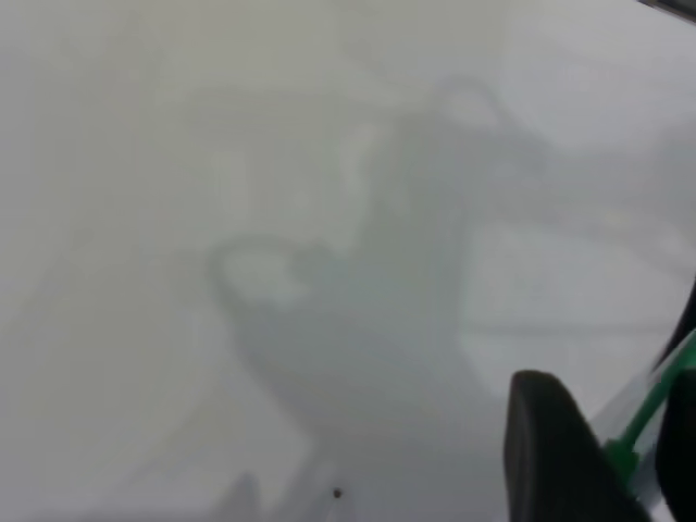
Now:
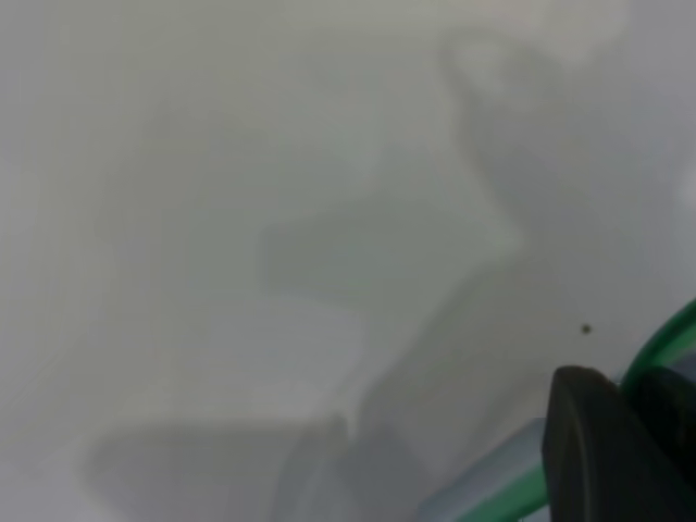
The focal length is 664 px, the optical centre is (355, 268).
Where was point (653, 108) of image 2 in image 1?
[374, 281]
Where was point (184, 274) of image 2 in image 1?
out of view
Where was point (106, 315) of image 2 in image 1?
out of view
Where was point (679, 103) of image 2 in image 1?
[398, 273]
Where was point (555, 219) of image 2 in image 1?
[288, 402]
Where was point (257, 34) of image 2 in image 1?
out of view
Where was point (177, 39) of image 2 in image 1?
out of view
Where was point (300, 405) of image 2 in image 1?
out of view
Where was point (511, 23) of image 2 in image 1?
[238, 216]
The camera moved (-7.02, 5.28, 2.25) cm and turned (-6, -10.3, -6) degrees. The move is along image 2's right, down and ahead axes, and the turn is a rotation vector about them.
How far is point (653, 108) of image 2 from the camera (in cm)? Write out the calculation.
Match in image 1: (374, 281)
Lens distortion: small
Corrected for the turn = (374, 281) rotated by (6, 10.3, 6) degrees = (498, 219)
Parallax in x = 498 − 653 = -155 px
Pixels from centre = 498 − 355 = 143 px
Depth = (focal length × move right − pixels from centre × move ahead) ÷ parallax = (664 × (-7.02) − 143 × 2.25) ÷ (-155) = (-4661.28 − 321.75) ÷ (-155) = -4983.03 ÷ (-155) = 32.1 cm
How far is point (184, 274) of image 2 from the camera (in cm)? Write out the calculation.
Match in image 1: out of view, so can't triangulate
Estimated depth ≈ 26.9 cm
